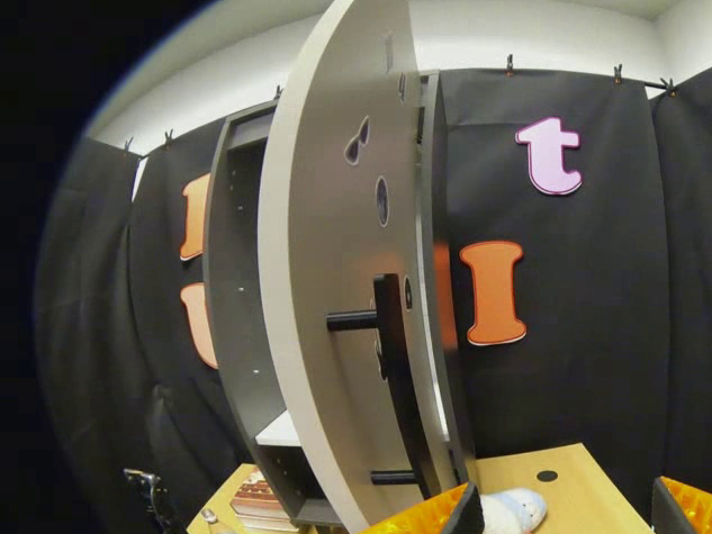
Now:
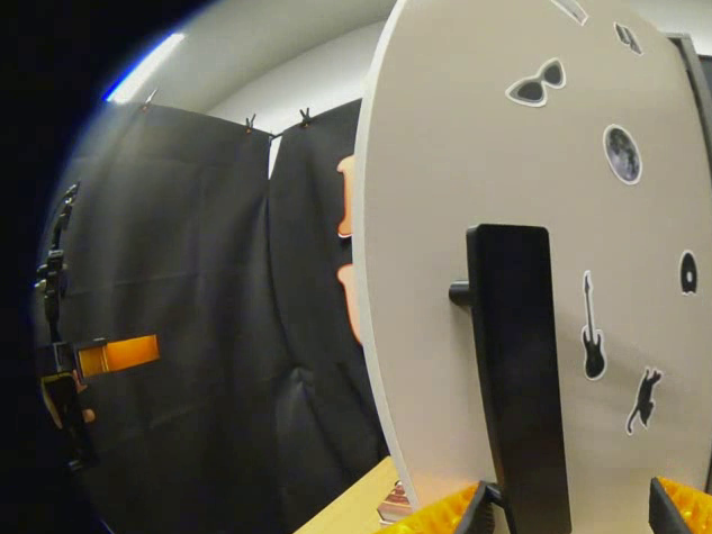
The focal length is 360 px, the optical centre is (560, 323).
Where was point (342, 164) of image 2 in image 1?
[188, 188]
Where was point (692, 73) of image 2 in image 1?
[424, 110]
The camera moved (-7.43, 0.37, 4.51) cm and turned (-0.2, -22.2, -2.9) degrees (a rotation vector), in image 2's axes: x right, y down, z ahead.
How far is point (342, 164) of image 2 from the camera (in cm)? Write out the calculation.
In image 1: (188, 188)
Lens distortion: too large to triangulate
Depth ≈ 36.5 cm
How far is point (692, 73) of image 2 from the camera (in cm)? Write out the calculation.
In image 1: (424, 110)
Lens distortion: too large to triangulate
Depth ≈ 14.3 cm
